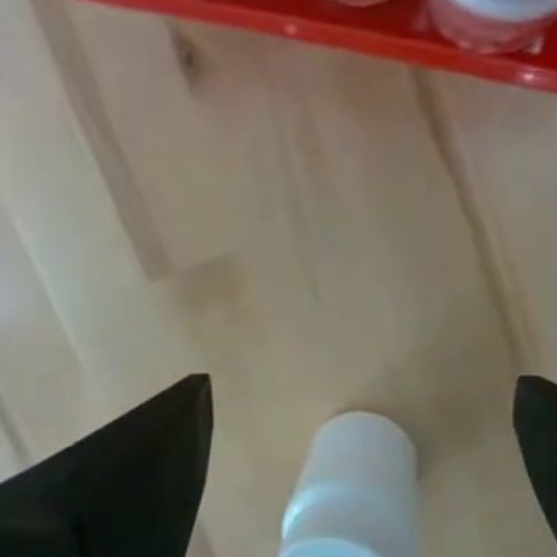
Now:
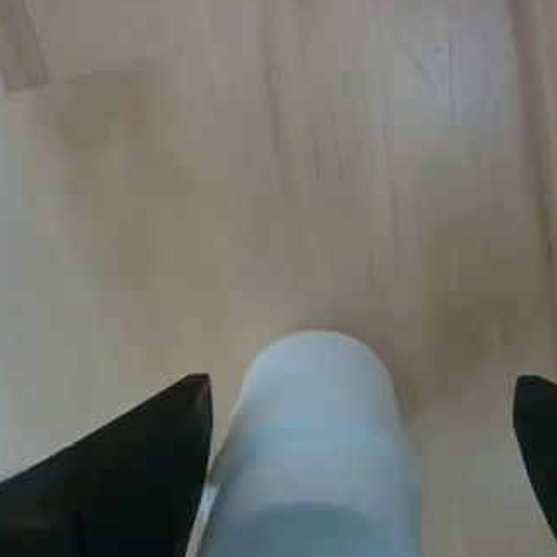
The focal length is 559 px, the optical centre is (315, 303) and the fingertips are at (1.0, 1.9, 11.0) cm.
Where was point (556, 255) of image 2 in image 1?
[515, 339]
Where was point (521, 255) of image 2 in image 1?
[491, 347]
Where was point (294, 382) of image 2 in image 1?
[337, 450]
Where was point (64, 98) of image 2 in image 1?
[184, 282]
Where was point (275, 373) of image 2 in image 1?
[324, 445]
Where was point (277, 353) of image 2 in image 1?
[326, 430]
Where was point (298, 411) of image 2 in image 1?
[338, 472]
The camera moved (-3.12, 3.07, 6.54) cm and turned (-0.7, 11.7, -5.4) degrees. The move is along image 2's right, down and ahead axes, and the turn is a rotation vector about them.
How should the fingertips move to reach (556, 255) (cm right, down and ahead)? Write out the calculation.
Same point in image 1: (515, 339)
Lens distortion: small
Without the rotation = (515, 339) rotated by (0.7, -11.7, 5.4) degrees = (390, 343)
Parallax in x = 390 - 556 = -166 px
Pixels from centre = 390 - 315 = 75 px
Depth = (focal length * move right - pixels from centre * move ahead) / parallax = (559 * (-3.12) - 75 * 6.54) / (-166) = (-1744.08 - 490.5) / (-166) = -2234.58 / (-166) = 13.5 cm
Right of the camera = (x - centre x) * depth / focal length = (556 - 315) * 13.5 / 559 = 5.8 cm
Down from the camera = (y - centre y) * depth / focal length = (255 - 303) * 13.5 / 559 = -1.2 cm
From the fingertips = (right, down, depth) - fingertips = (5.8, -1.2, 13.5) - (1.0, 1.9, 11.0) = (4.8, -3.1, 2.5) cm
Between the fingers? no
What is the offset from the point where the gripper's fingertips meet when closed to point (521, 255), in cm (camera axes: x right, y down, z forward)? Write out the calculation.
Same point in image 1: (491, 347)
Lens distortion: small
Without the rotation = (491, 347) rotated by (0.7, -11.7, 5.4) degrees = (367, 349)
Parallax in x = 367 - 521 = -154 px
Pixels from centre = 367 - 315 = 52 px
Depth = (focal length * move right - pixels from centre * move ahead) / parallax = (559 * (-3.12) - 52 * 6.54) / (-154) = (-1744.08 - 340.08) / (-154) = -2084.16 / (-154) = 13.5 cm
Right of the camera = (x - centre x) * depth / focal length = (521 - 315) * 13.5 / 559 = 5.0 cm
Down from the camera = (y - centre y) * depth / focal length = (255 - 303) * 13.5 / 559 = -1.2 cm
From the fingertips = (right, down, depth) - fingertips = (5.0, -1.2, 13.5) - (1.0, 1.9, 11.0) = (4.0, -3.1, 2.5) cm
Between the fingers? no
